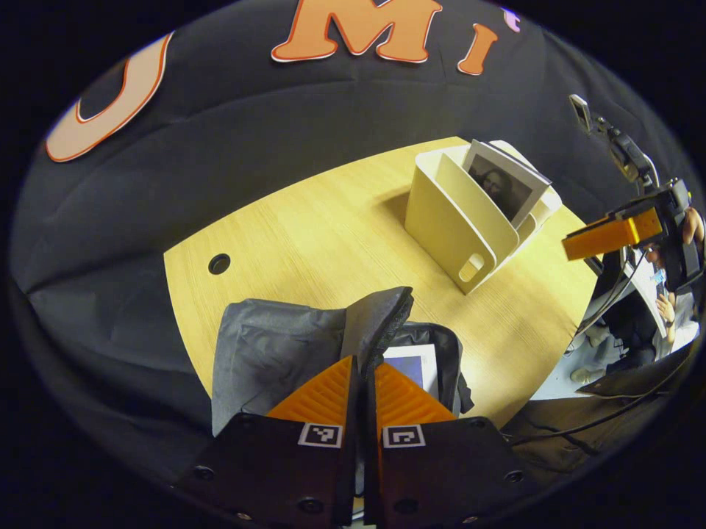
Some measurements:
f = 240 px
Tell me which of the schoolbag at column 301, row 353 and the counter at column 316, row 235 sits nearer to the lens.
The schoolbag.
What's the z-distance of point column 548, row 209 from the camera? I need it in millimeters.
About 369 millimeters.
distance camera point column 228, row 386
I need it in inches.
About 11 inches.
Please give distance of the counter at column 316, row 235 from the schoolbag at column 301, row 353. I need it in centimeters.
About 29 centimeters.
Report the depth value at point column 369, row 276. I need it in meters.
About 0.46 meters.
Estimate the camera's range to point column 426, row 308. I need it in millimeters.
About 418 millimeters.
